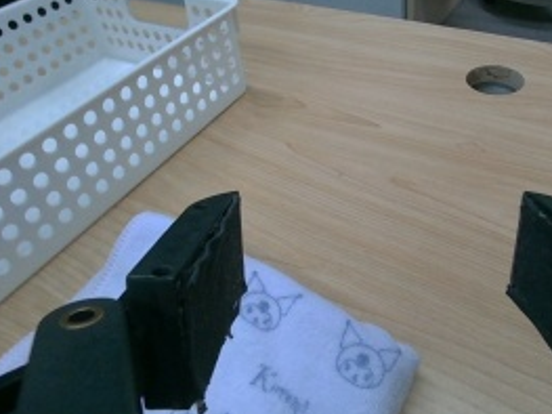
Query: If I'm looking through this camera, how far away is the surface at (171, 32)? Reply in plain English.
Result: Depth: 432 millimeters.
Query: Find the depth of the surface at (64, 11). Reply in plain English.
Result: Roughly 463 millimeters.
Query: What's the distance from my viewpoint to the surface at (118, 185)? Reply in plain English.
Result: That's 334 millimeters.
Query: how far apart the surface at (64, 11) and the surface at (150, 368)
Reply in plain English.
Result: About 480 millimeters, straight-line.
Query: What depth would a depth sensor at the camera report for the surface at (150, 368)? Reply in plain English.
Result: 74 millimeters.
